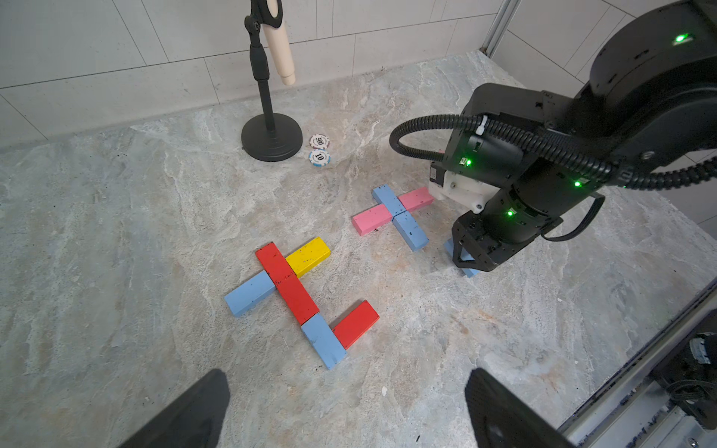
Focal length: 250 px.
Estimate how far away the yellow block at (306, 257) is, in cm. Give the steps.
True span ≈ 6.0 cm
Opposite edges: (291, 268), (326, 244)
Apparent span = √((326 − 291)² + (268 − 244)²) = 42 px
Distance from the camera = focal length × true span / apparent span = 250 × 6.0 / 42 = 35.7 cm
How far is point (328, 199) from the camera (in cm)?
43.4
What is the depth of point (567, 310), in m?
0.378
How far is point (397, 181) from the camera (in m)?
0.470
